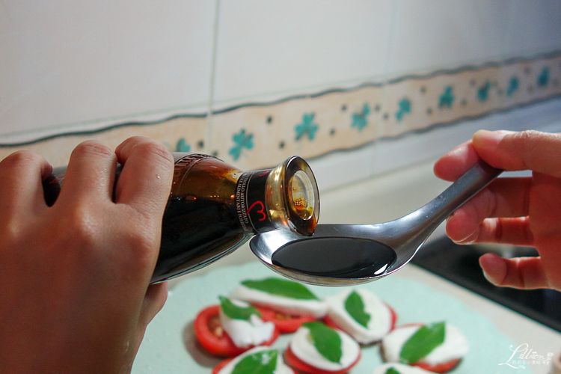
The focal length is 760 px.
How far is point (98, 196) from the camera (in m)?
0.303
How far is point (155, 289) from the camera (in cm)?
35.1
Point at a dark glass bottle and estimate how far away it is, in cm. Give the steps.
Pixel: (223, 207)
Edges: (50, 205), (317, 196)
Size in pixels = √((317 − 50)² + (205 − 196)²) = 267 px
Physical size ≈ 12.2 cm
Depth = focal length × physical size / size in pixels = 760 × 12.2 / 267 = 34.7 cm
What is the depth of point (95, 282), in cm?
29.4
